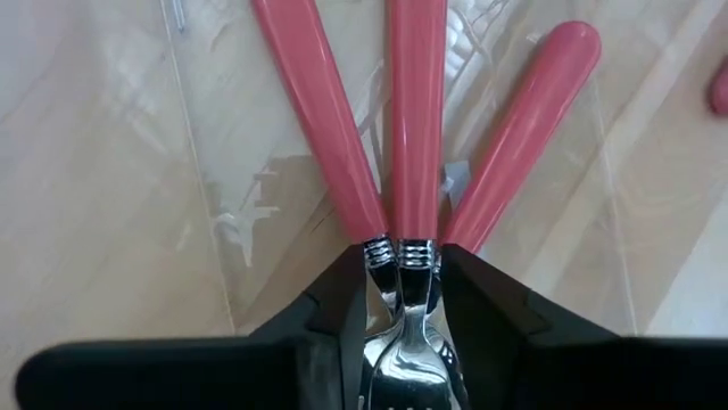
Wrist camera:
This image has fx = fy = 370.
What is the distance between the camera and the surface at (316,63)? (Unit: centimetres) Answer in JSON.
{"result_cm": 12}

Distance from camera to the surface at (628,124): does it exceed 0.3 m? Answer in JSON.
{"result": false}

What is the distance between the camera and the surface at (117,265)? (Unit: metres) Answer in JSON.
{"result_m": 0.11}

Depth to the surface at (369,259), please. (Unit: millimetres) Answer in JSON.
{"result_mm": 116}

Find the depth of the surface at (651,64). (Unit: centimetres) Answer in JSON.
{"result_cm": 14}

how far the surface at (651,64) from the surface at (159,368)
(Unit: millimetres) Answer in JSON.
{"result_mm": 188}

